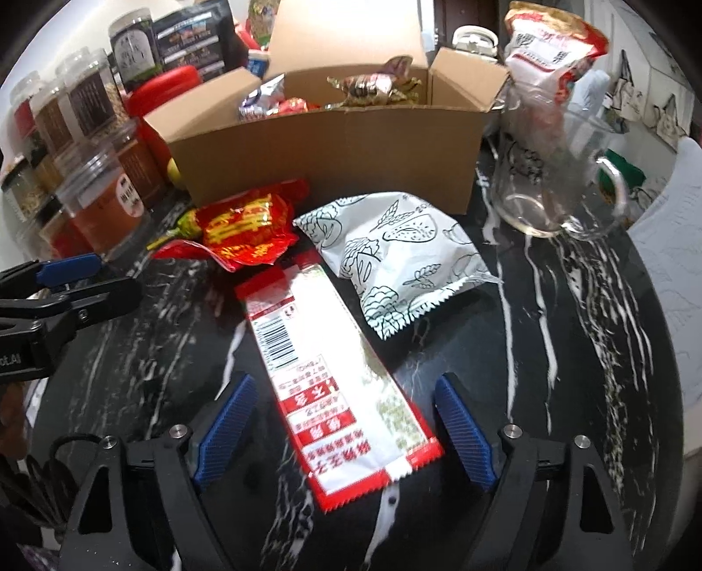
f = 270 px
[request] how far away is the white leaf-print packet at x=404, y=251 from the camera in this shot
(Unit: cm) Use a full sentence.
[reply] The estimated depth of the white leaf-print packet at x=404, y=251 from the camera is 11.5 cm.
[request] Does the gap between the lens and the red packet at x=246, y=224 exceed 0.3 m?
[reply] no
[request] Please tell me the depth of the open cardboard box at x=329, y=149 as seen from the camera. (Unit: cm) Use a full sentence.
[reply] From where the picture was taken, the open cardboard box at x=329, y=149 is about 15.5 cm away.
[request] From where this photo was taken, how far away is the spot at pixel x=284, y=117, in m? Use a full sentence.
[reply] The spot at pixel x=284, y=117 appears at a camera distance of 0.134 m.
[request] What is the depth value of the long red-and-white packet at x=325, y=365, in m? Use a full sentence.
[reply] The distance between the lens and the long red-and-white packet at x=325, y=365 is 0.126 m.
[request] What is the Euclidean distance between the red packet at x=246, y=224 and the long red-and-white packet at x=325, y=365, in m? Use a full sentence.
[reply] In the real scene, the red packet at x=246, y=224 and the long red-and-white packet at x=325, y=365 are separated by 0.102 m, point to point.
